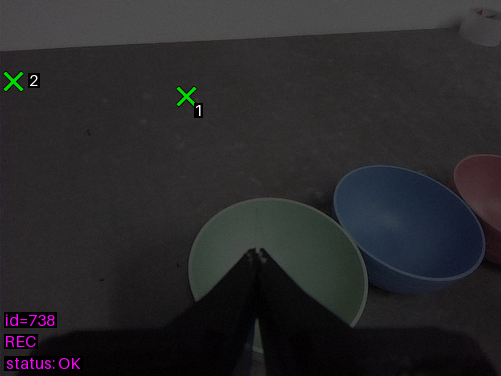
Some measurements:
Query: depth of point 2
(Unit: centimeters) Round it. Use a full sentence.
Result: The distance from the camera to point 2 is 58 cm.
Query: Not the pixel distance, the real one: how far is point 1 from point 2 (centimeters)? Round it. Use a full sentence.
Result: The real-world distance between point 1 and point 2 is approximately 28 cm.
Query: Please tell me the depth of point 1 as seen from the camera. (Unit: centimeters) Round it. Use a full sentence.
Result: Point 1 has a depth from the camera of 61 cm.
